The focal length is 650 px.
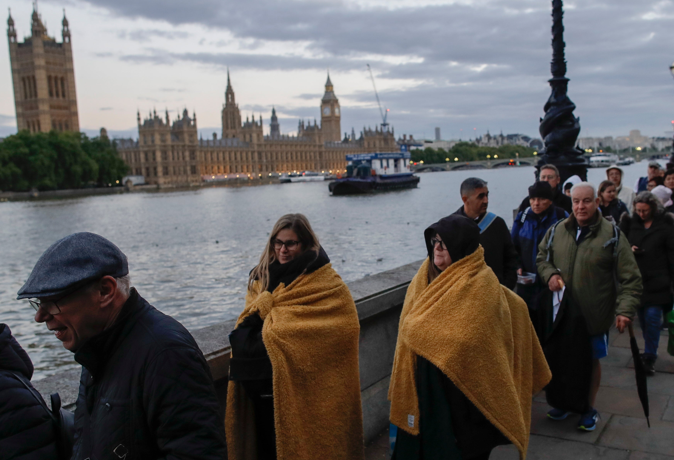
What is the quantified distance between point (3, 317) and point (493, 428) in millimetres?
16260

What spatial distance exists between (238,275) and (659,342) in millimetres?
16691

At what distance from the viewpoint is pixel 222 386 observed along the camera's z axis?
331 centimetres

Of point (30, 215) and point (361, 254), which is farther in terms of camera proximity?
point (30, 215)

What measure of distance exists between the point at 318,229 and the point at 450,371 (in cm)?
3323

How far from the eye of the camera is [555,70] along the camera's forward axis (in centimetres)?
788

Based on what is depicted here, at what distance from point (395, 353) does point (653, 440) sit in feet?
6.26

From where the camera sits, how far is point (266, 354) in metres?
2.86

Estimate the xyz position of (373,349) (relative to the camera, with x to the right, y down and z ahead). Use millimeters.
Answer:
(252, 817, 4399)

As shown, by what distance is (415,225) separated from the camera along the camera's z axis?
119 feet

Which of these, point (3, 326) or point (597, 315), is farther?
point (597, 315)

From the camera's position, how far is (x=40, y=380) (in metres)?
3.22

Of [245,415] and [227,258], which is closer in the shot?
[245,415]

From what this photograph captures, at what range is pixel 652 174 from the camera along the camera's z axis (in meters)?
8.21

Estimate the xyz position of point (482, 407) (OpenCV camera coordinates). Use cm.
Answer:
(62, 75, 271)

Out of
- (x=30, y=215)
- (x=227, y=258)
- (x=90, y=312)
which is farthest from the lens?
(x=30, y=215)

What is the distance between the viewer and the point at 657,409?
455 cm

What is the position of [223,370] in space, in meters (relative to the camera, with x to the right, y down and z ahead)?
(-0.56, 0.70, 3.23)

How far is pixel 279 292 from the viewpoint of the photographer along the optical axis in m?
2.94

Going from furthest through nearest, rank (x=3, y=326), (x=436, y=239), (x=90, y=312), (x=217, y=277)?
1. (x=217, y=277)
2. (x=436, y=239)
3. (x=3, y=326)
4. (x=90, y=312)

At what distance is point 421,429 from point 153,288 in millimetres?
17210

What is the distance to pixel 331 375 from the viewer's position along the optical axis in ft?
9.89

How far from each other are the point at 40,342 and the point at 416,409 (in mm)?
12586
